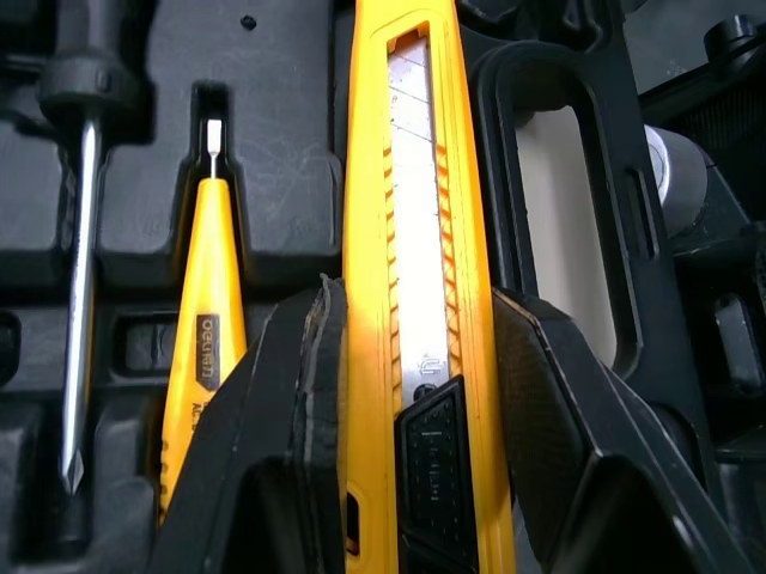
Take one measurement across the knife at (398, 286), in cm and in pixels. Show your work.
True size ~ 2.9 cm
Edges: (346, 287), (490, 285)
Apparent size = sqrt((490 - 346)**2 + (287 - 285)**2) = 144 px
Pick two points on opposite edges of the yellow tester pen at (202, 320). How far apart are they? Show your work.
True size ~ 1.4 cm
Edges: (179, 317), (244, 327)
Apparent size = sqrt((244 - 179)**2 + (327 - 317)**2) = 66 px
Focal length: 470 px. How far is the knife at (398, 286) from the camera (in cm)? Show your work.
Distance = focal length * true size / apparent size = 470 * 2.9 / 144 = 9.5 cm
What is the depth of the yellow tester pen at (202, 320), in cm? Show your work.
Distance = focal length * true size / apparent size = 470 * 1.4 / 66 = 10.0 cm
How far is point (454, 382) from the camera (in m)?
0.090
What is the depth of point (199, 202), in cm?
10.7
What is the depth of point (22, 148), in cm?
10.3
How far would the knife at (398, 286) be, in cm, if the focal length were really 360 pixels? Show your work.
Distance = focal length * true size / apparent size = 360 * 2.9 / 144 = 7.2 cm
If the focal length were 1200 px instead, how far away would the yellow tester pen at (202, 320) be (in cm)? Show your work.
Distance = focal length * true size / apparent size = 1200 * 1.4 / 66 = 25.5 cm
